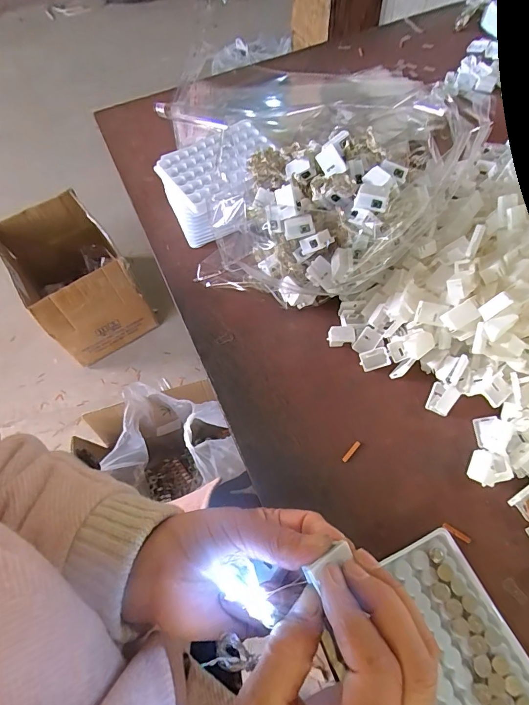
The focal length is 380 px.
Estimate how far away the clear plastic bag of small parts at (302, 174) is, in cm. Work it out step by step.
Opposite edges: (155, 166), (472, 166)
Real size ≈ 32.9 cm
Size in pixels = 472 - 155 = 317 px
Distance = focal length * real size / size in pixels = 380 * 32.9 / 317 = 39.4 cm
